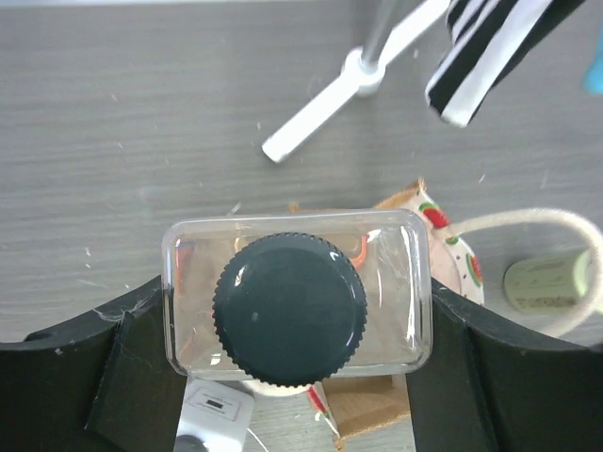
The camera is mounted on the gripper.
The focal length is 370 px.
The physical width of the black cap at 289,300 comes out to 3.6 cm.
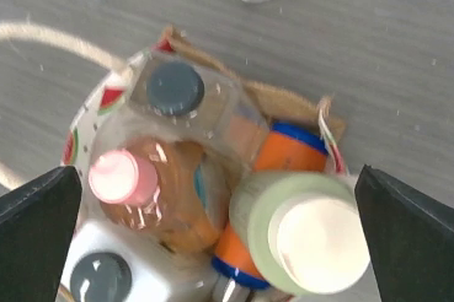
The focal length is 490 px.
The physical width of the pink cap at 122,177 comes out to 3.9 cm.
